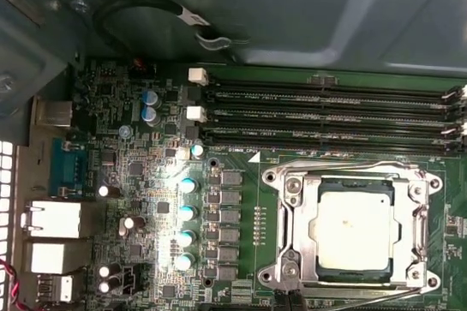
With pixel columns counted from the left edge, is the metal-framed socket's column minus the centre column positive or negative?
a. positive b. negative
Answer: a. positive
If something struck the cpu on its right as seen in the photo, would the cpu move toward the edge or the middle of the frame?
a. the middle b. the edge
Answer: a. the middle
